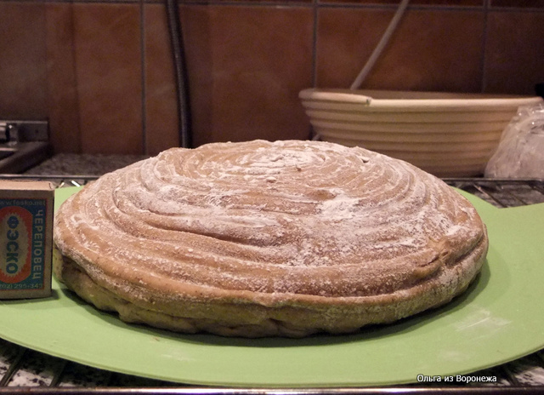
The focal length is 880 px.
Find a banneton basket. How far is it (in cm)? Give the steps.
Location: (416, 124)
Opposite edges: (306, 112), (539, 102)
Size in pixels = √((539 - 306)² + (112 - 102)²) = 233 px
Actual size ≈ 21.9 cm
Depth = focal length × actual size / size in pixels = 880 × 21.9 / 233 = 82.7 cm
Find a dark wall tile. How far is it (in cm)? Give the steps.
Location: (405, 51)
Opposite edges: (317, 46), (480, 51)
Size in pixels = √((480 - 317)² + (51 - 46)²) = 163 px
Actual size ≈ 17.5 cm
Depth = focal length × actual size / size in pixels = 880 × 17.5 / 163 = 94.5 cm
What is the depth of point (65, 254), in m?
0.57
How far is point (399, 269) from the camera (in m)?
0.55
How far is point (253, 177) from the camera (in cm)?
60.5
